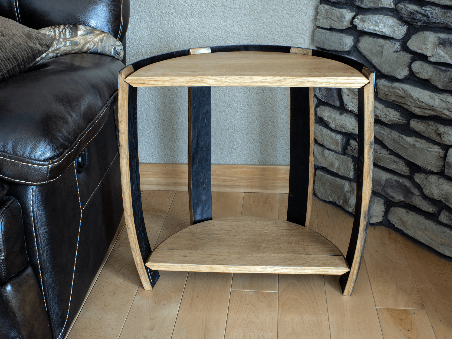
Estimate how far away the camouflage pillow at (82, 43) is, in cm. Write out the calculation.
Endpoints: (30, 65), (123, 57)
Real span ≈ 23.4 cm
Span in pixels = sqrt((123 - 30)^2 + (65 - 57)^2) = 93 px
Focal length ≈ 380 px
Depth = focal length * real span / span in pixels = 380 * 23.4 / 93 = 95.6 cm
